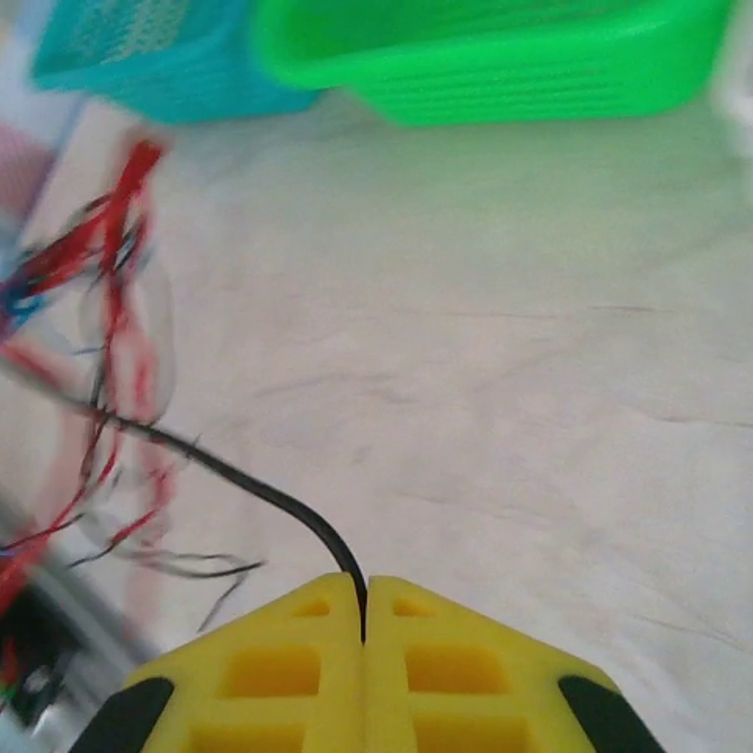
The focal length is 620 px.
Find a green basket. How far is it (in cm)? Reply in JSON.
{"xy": [432, 61], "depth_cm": 26.4}
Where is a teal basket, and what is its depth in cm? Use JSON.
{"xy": [174, 61], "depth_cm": 37.3}
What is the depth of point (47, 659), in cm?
42.4
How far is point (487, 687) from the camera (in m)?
0.070
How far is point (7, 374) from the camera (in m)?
0.587
